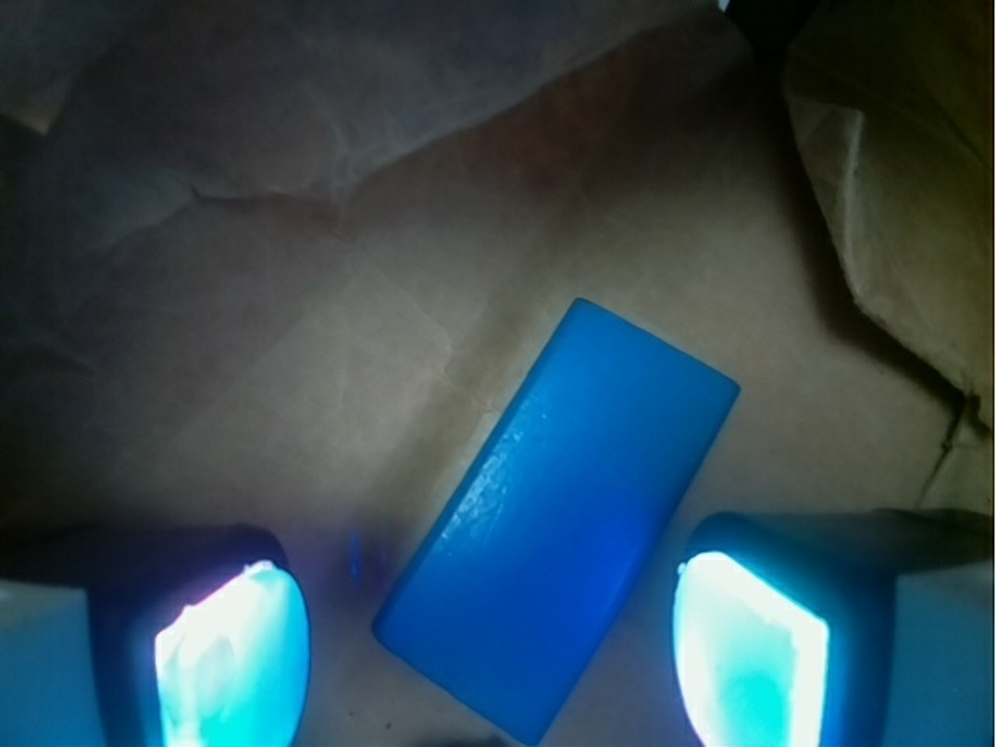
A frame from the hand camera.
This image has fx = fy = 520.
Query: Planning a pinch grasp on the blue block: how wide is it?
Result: ~2.9 cm
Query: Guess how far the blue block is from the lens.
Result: ~7.4 cm
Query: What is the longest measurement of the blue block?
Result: ~6.0 cm
